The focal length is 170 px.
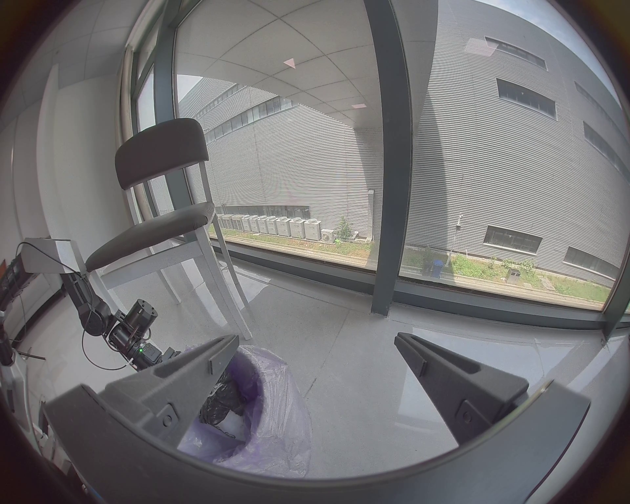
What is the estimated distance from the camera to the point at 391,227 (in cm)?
42.6

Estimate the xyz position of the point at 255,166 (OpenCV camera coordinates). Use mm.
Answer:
(-277, -407, 731)

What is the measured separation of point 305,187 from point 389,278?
1.534ft

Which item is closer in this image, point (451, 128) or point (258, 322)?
point (451, 128)

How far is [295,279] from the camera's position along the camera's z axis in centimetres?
81.6

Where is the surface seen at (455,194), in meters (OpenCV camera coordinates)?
(0.436, -0.180, 0.413)

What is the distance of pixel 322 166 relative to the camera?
58.9cm

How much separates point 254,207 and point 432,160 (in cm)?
81.3

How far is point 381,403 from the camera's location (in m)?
0.32

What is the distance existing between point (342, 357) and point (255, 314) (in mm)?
377

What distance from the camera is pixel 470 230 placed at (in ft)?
1.42

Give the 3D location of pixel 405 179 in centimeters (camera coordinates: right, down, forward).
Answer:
(21.3, -17.2, 35.2)

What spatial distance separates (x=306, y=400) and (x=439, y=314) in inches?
20.98

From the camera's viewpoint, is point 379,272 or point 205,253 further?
point 379,272

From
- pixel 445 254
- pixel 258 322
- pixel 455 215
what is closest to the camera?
pixel 455 215

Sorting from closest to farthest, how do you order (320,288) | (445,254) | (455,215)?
(455,215) → (445,254) → (320,288)

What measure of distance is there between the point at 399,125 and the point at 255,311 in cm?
76.5

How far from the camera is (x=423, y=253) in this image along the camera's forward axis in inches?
21.74

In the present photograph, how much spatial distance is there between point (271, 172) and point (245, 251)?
0.52m

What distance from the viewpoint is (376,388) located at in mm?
360

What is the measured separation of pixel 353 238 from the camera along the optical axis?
67.1cm

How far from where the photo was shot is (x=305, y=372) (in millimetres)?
429

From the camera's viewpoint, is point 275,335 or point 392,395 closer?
point 392,395
